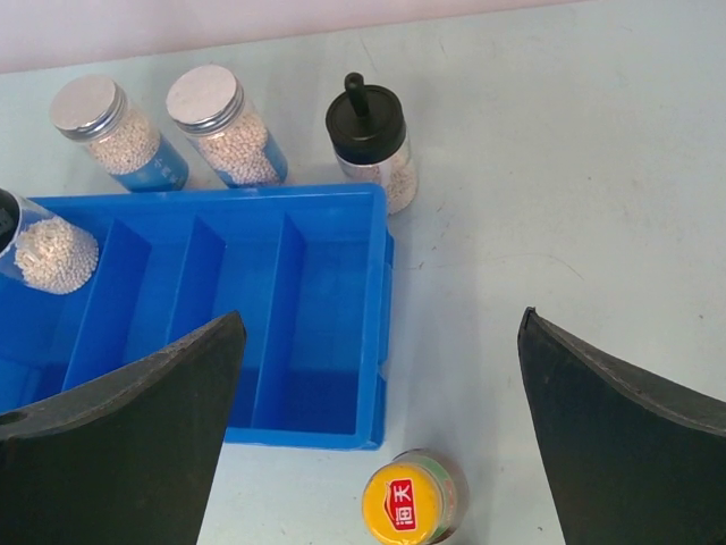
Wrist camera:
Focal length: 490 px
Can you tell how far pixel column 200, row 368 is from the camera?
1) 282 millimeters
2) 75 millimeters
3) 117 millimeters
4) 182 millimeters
3
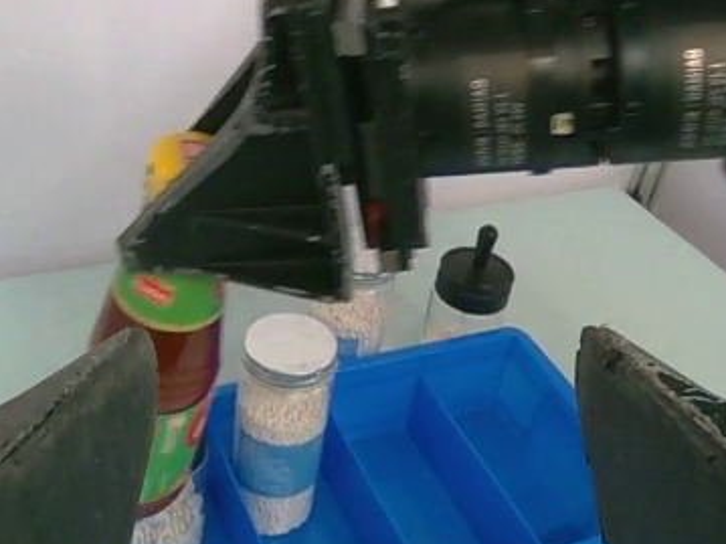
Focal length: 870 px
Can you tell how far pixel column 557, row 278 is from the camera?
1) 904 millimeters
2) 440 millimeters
1
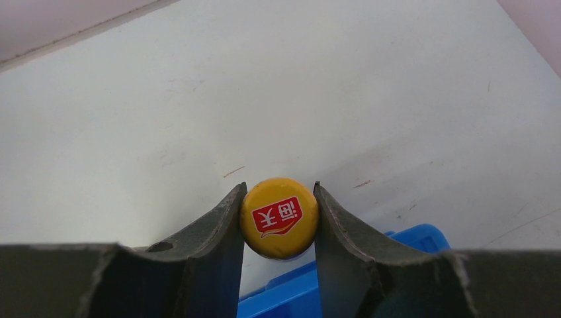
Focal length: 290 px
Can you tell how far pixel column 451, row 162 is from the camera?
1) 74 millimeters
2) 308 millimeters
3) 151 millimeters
2
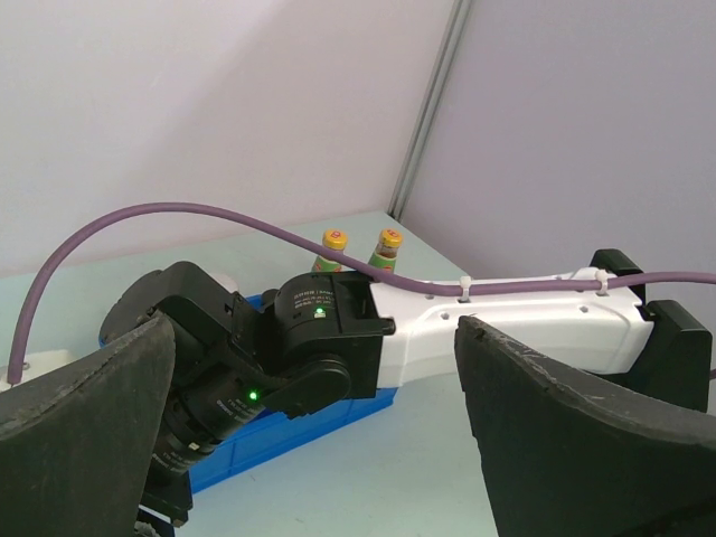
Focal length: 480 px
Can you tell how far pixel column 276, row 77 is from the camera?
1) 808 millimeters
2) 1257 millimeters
1
